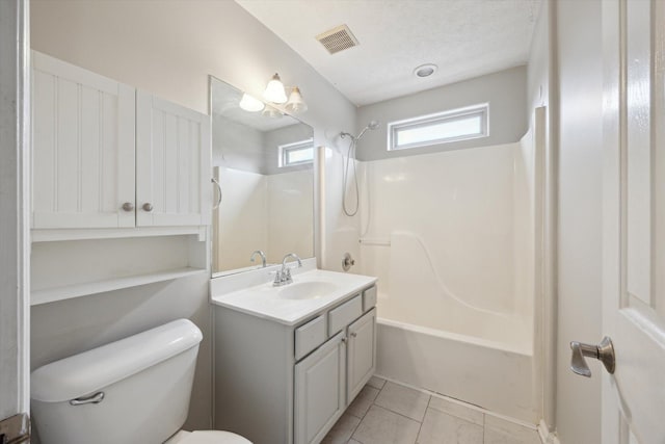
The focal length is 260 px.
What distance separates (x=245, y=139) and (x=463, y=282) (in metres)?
2.19

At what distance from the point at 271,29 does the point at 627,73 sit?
6.36ft

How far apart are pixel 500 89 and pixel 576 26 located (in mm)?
1309

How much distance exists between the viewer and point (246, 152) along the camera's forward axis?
5.37 ft

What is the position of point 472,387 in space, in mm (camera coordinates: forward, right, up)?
(1693, 920, -1088)

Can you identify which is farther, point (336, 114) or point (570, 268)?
point (336, 114)

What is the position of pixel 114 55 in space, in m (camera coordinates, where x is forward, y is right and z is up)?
(1.05, -0.89, 0.68)

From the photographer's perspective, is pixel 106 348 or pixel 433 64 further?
pixel 433 64

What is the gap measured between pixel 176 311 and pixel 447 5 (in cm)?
230

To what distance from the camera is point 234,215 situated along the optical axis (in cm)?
156

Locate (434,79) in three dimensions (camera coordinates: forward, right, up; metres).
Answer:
(2.39, 0.95, 1.32)

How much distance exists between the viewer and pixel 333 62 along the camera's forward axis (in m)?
2.12

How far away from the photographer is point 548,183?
1.40m

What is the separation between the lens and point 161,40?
1.20 metres

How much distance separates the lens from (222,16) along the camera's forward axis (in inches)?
58.4

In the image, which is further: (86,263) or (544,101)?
(544,101)

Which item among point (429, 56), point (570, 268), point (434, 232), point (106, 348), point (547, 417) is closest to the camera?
point (106, 348)

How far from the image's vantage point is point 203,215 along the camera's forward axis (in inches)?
46.5

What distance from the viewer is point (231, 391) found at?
131 centimetres

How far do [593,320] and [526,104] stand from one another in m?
1.95

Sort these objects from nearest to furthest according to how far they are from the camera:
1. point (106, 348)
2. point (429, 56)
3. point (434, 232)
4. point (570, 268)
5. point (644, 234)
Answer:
point (644, 234) → point (106, 348) → point (570, 268) → point (429, 56) → point (434, 232)

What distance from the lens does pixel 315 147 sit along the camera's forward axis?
2203mm

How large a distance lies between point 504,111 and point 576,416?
2.23m
